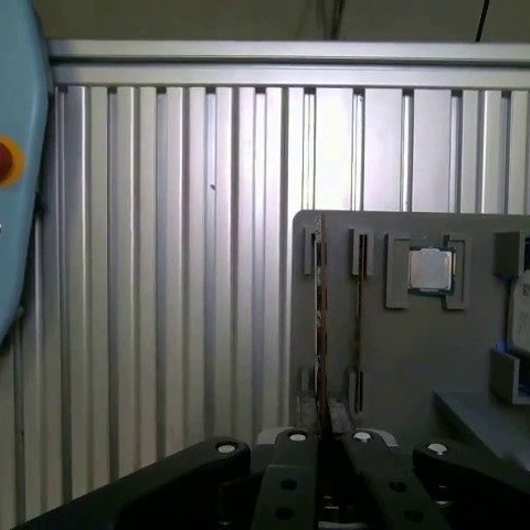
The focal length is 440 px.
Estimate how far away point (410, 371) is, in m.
0.349
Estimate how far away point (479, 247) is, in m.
0.343
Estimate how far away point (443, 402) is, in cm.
33.3
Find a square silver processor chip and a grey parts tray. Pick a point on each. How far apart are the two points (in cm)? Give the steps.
Square silver processor chip: at (428, 264), depth ~ 33.6 cm
Grey parts tray: at (426, 342), depth ~ 34.7 cm
Gap in the image plane ~ 6.2 cm
Depth gap = 34.7 - 33.6 = 1.1 cm
Total distance = sqrt(gap in the image plane**2 + depth gap**2) = sqrt(6.2**2 + 1.1**2) = 6.3 cm
